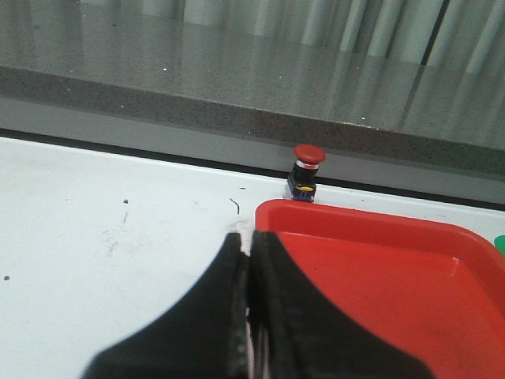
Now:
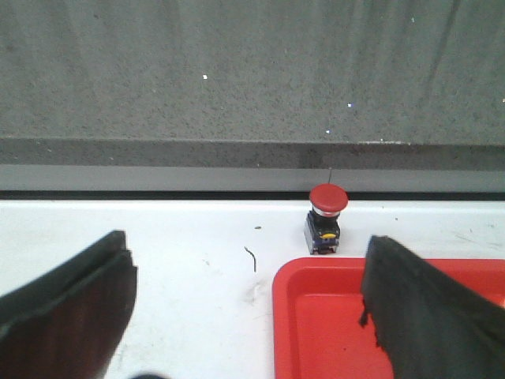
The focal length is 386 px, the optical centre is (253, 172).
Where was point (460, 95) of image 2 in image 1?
[419, 113]
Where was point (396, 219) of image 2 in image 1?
[363, 200]
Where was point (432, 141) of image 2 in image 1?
[396, 131]
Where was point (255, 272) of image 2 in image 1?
[238, 214]
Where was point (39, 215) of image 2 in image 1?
[40, 150]
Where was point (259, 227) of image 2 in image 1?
[244, 188]
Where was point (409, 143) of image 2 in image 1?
[377, 128]
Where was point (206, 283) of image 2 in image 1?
[193, 214]
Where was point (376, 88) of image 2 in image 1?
[352, 99]
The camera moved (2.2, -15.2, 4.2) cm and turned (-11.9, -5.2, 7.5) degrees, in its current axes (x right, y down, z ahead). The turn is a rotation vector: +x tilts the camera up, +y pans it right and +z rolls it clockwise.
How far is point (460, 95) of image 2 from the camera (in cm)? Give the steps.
Match in image 1: (419, 113)
Lens distortion: small
Without the rotation = (419, 113) rotated by (11.9, 5.2, -7.5) degrees = (459, -4)
Disparity in y = -4 - 95 = -99 px
Pixels from centre = -4 - 172 = -176 px
Depth = (focal length · move down - pixels from centre · move ahead) / disparity = (386 · (-15.2) - (-176) · 4.2) / (-99) = (-5867.2 - (-739.2)) / (-99) = -5128 / (-99) = 51.8 cm
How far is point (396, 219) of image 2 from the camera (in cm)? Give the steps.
Match in image 1: (363, 200)
Lens distortion: small
Without the rotation = (363, 200) rotated by (11.9, 5.2, -7.5) degrees = (401, 102)
Disparity in y = 102 - 219 = -117 px
Pixels from centre = 102 - 172 = -70 px
Depth = (focal length · move down - pixels from centre · move ahead) / disparity = (386 · (-15.2) - (-70) · 4.2) / (-117) = (-5867.2 - (-294)) / (-117) = -5573.2 / (-117) = 47.6 cm
